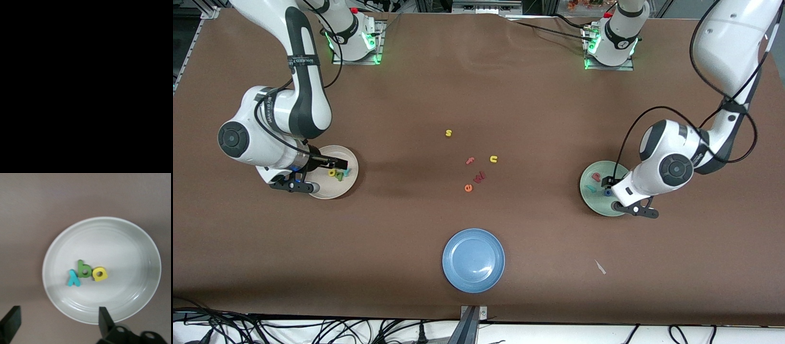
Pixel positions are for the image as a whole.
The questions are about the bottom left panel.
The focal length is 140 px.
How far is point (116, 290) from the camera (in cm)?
26.8
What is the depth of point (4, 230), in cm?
24.3
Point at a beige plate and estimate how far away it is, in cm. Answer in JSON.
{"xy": [127, 241], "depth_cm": 23.2}
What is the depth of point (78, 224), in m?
0.213
